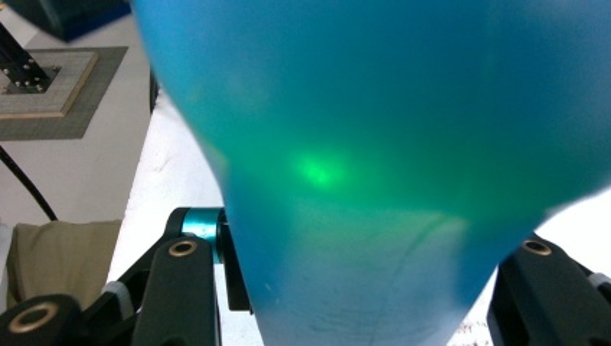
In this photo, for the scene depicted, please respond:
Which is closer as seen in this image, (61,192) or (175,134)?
(175,134)

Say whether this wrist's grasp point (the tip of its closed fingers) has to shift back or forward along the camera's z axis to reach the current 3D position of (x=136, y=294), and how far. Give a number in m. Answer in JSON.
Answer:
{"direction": "back", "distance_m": 0.038}

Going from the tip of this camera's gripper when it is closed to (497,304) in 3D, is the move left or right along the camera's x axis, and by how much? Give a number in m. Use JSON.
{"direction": "right", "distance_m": 0.034}

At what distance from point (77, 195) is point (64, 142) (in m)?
0.336

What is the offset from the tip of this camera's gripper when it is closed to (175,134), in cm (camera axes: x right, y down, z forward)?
(-13.6, -4.4, 19.4)

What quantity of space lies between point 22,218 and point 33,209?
4.1cm

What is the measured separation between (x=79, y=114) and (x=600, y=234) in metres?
1.816

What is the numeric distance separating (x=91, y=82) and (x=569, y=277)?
2.006m

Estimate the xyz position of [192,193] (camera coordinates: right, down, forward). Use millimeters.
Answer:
(-95, 18, 264)

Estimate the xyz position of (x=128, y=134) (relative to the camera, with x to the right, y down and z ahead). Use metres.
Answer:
(-0.782, -0.168, 1.385)

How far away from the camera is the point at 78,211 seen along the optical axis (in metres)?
1.150

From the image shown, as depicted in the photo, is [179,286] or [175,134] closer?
[179,286]

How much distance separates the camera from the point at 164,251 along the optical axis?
6.9cm

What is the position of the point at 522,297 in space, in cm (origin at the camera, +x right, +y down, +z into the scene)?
(4.2, 2.4, 6.0)

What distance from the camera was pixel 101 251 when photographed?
37.4 centimetres

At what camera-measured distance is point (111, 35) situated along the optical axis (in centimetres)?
191.6

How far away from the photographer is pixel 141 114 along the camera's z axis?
146.6 centimetres

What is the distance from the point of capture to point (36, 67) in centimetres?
156.1

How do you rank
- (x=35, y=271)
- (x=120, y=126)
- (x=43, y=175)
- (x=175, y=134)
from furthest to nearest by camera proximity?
1. (x=120, y=126)
2. (x=43, y=175)
3. (x=35, y=271)
4. (x=175, y=134)

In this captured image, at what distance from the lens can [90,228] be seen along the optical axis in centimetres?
40.0

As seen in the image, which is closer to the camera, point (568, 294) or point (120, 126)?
point (568, 294)

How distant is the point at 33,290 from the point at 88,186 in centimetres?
104.8

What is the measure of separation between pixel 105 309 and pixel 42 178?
5.095 ft

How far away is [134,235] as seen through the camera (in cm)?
24.3

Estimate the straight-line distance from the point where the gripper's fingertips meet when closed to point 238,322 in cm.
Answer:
13.9

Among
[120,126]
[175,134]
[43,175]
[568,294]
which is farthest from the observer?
[120,126]

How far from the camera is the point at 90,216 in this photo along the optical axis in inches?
44.65
